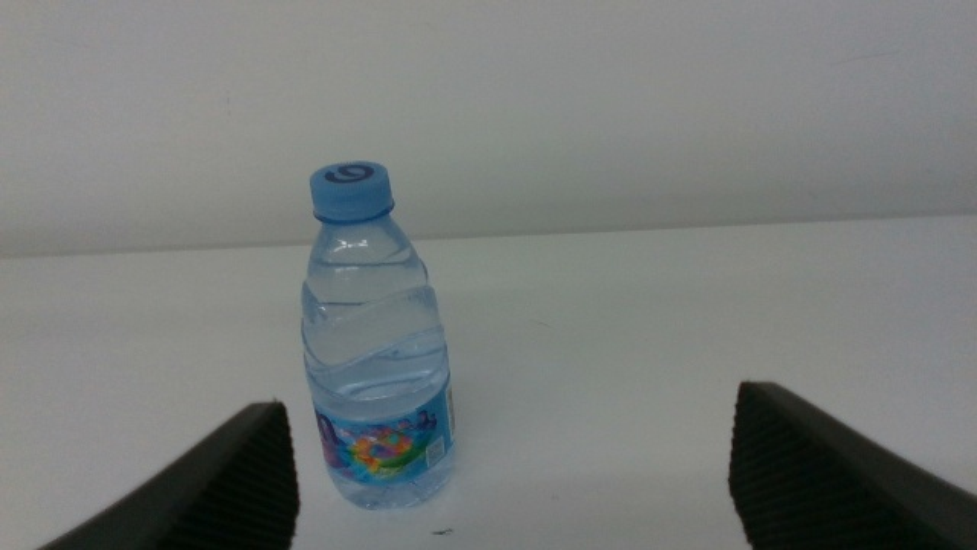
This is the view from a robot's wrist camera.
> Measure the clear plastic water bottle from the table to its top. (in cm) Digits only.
15.6
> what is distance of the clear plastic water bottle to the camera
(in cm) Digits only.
29.1
